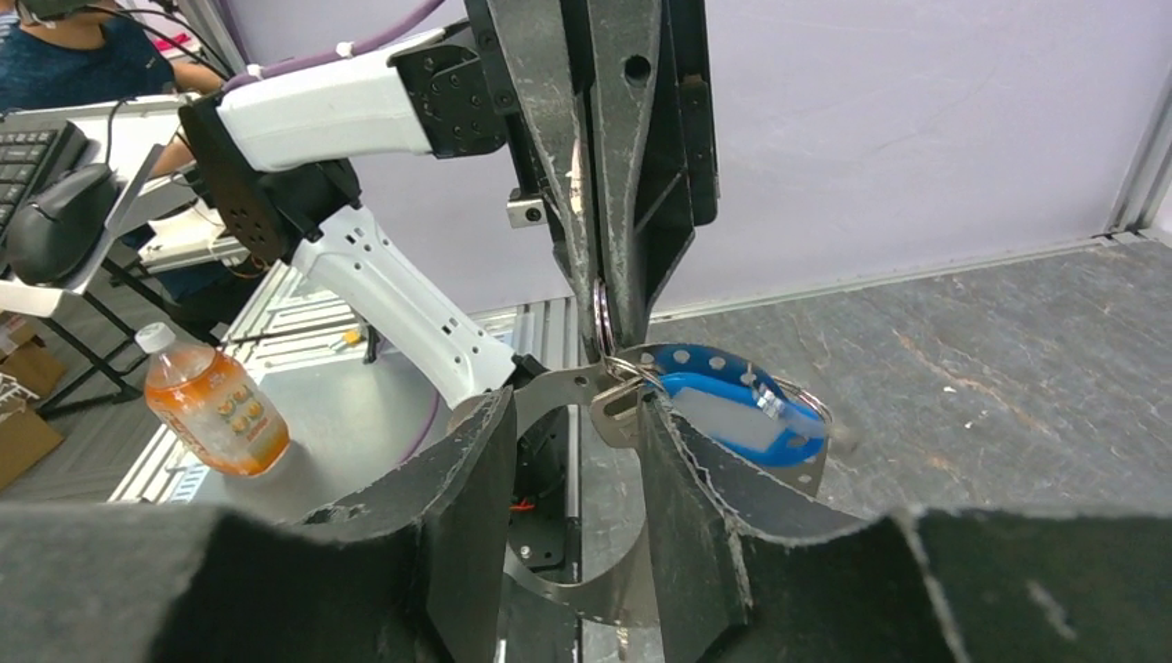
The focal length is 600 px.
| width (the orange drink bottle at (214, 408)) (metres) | 0.099 |
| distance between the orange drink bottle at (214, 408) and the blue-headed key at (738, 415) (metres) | 0.646 |
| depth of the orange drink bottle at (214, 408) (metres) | 0.628 |
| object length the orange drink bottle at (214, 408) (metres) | 0.191 |
